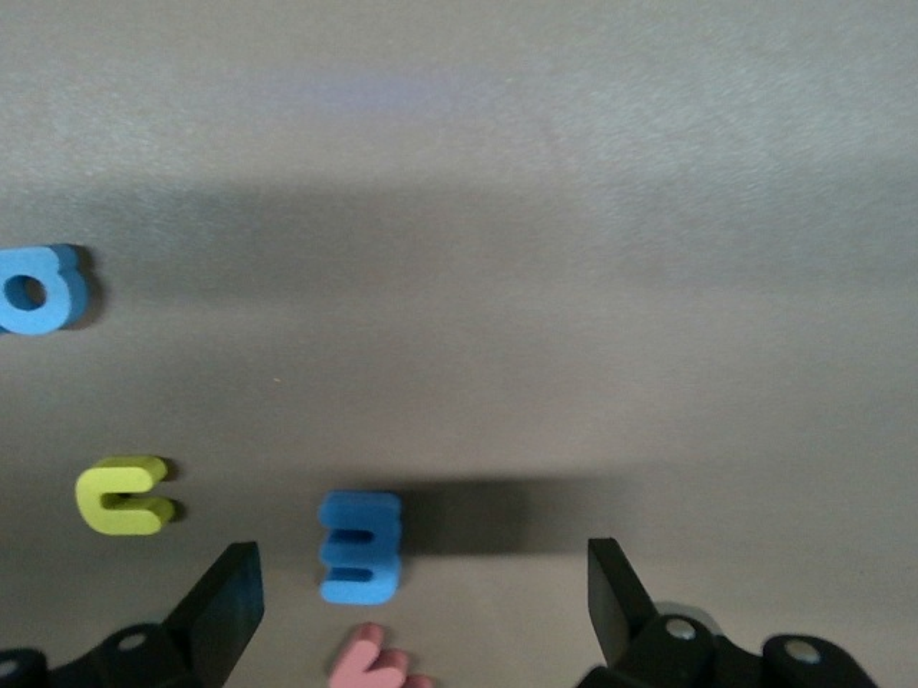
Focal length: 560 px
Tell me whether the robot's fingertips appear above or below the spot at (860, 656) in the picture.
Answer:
above
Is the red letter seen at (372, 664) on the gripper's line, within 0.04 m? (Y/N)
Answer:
N
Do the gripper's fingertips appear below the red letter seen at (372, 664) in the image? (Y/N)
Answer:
N
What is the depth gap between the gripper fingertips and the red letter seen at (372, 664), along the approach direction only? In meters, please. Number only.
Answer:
0.016
